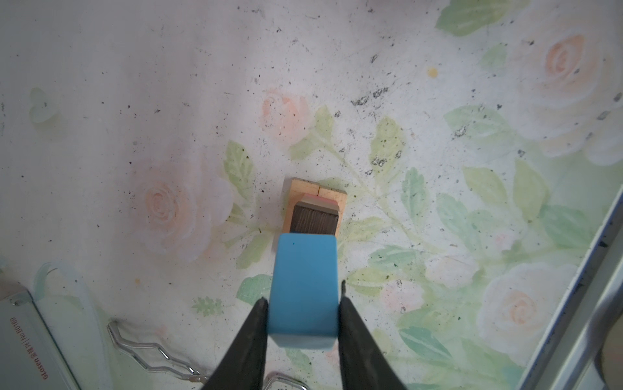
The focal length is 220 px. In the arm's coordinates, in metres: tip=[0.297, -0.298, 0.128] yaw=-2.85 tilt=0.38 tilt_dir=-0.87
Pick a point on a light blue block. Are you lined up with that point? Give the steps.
Light blue block: at (303, 270)
Spot straight below the gripper: (302, 314)
Gap right in the picture ≈ 0.002 m
Gap up in the picture ≈ 0.019 m
Picture right, in the arm's axes = (cos(yaw), sin(yaw)) = (cos(-2.85), sin(-2.85)) = (-0.958, -0.287)
Picture up, in the arm's axes = (-sin(yaw), cos(yaw)) = (0.287, -0.958)
Move = gap right * picture right + gap up * picture up = 0.002 * (-0.958, -0.287) + 0.019 * (0.287, -0.958) = (0.004, -0.019) m
Goal = tip + move = (0.297, -0.298) + (0.004, -0.019) = (0.301, -0.317) m
Distance to move = sqrt(0.004^2 + (-0.019)^2) = 0.019 m
Lined up (within 0.02 m)? 0.019 < 0.02, so yes
